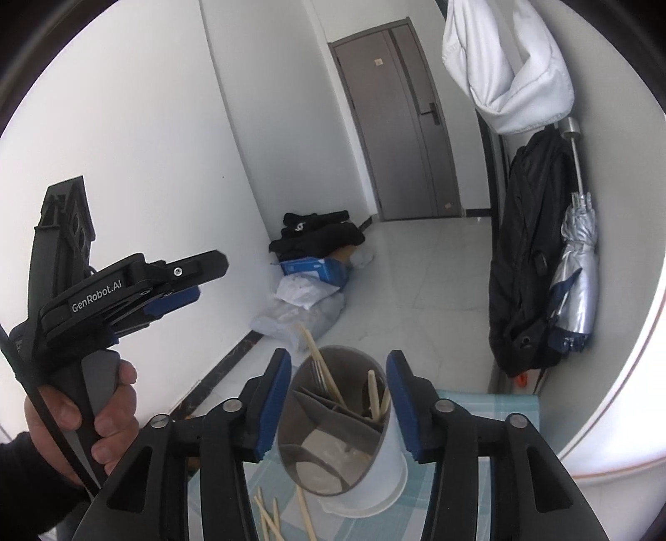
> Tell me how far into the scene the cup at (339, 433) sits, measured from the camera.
It's about 20.9 cm away.
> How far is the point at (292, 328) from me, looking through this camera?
It's 112.3 cm away.
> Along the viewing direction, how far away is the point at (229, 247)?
Roughly 115.2 cm.
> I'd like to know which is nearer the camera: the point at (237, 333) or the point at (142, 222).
The point at (142, 222) is in front.
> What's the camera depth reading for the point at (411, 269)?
The depth is 154.2 cm.
